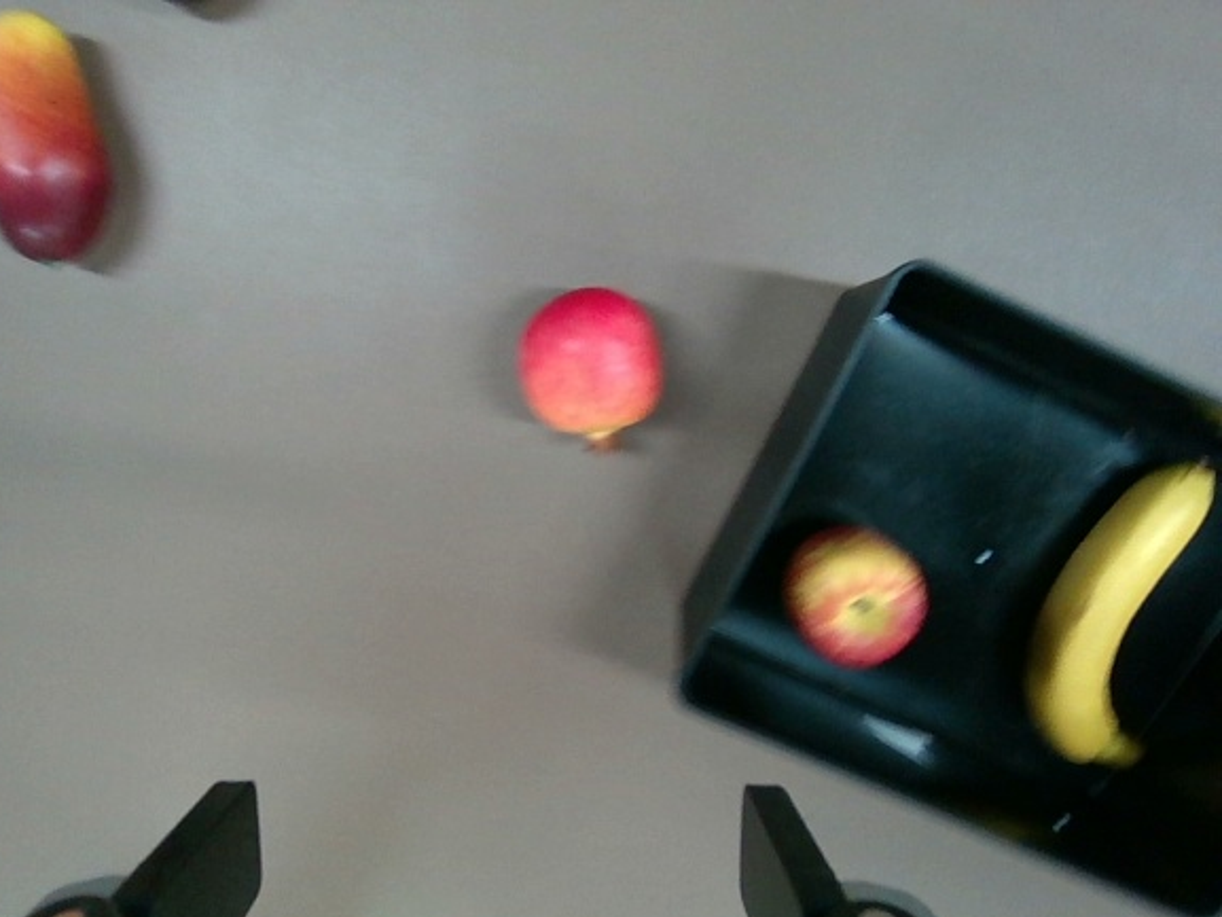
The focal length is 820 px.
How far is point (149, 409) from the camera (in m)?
0.50
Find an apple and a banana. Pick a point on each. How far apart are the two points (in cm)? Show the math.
Apple: pixel (856, 598), depth ≈ 43.7 cm
Banana: pixel (1110, 572), depth ≈ 45.3 cm
Gap in the image plane ≈ 14.9 cm
Depth gap = 45.3 - 43.7 = 1.6 cm
Total distance = √(gap in the image plane² + depth gap²) = √(14.9² + 1.6²) = 15.0 cm
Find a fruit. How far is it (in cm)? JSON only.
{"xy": [32, 138], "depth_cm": 41.5}
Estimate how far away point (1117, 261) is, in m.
0.44
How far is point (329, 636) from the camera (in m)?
0.53
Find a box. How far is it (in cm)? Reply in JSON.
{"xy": [951, 422], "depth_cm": 47.2}
